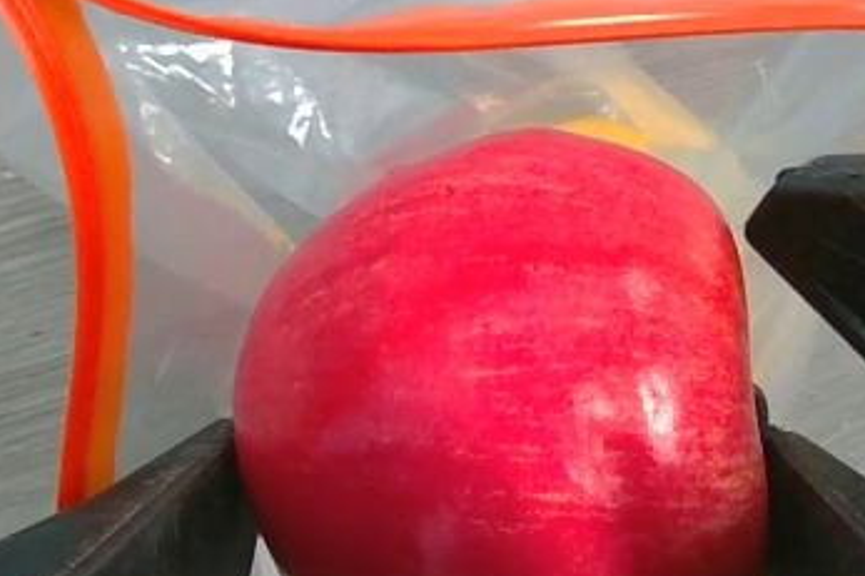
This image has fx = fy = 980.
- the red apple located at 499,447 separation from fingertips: 4.6 cm
